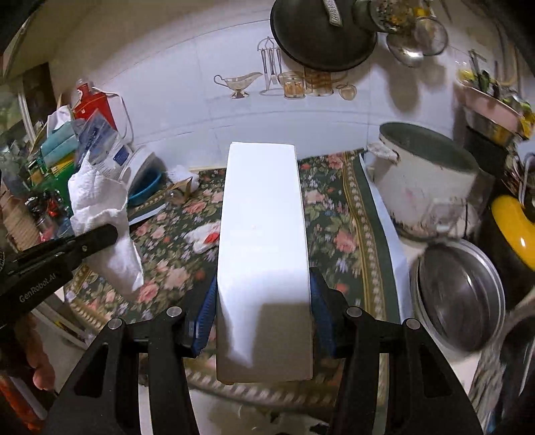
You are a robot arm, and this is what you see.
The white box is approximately 5.0 cm in width.
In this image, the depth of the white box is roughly 11.5 cm.
